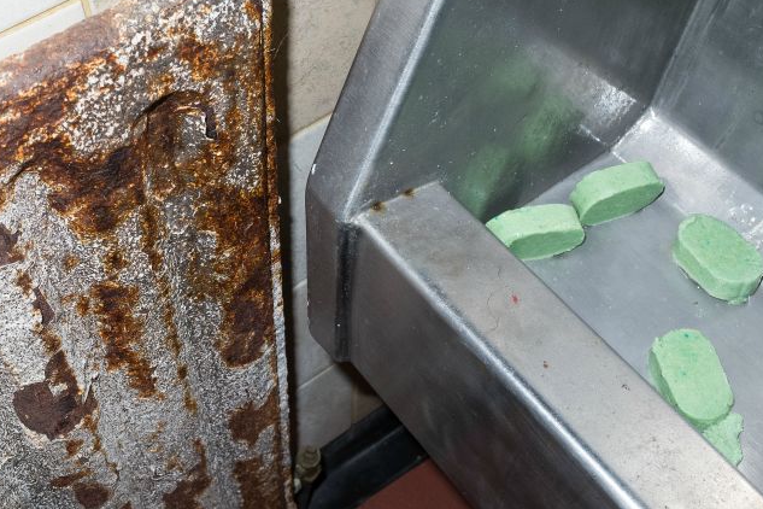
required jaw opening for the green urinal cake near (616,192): 3.8 cm.
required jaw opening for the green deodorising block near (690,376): 4.5 cm.
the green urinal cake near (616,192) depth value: 92.9 cm.
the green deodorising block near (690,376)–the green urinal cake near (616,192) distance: 15.3 cm.
